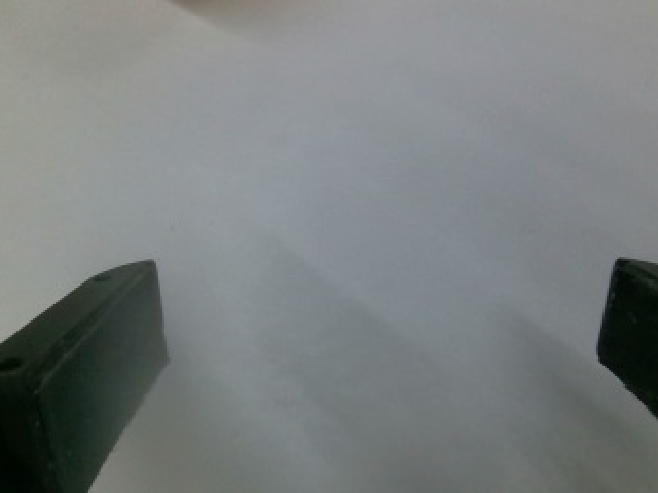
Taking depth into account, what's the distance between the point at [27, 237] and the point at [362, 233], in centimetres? It comes to 11.4 cm.
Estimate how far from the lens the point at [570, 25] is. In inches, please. Close to 6.3 in.
